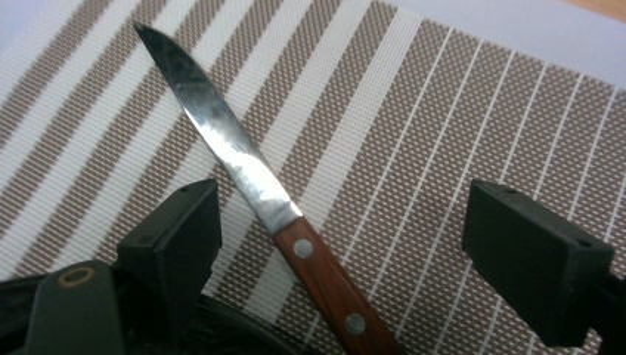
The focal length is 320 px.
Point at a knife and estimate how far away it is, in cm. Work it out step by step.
Position in the image: (358, 326)
Endpoints: (248, 202), (278, 181)
Size in pixels = √((278 - 248)² + (202 - 181)²) = 37 px
Real size ≈ 1.2 cm
Distance from the camera = focal length × real size / size in pixels = 320 × 1.2 / 37 = 10.4 cm
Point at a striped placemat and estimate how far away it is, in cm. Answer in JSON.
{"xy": [390, 108], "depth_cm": 11.7}
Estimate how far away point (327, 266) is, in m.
0.10
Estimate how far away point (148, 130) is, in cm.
11.5
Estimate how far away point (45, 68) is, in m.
0.12
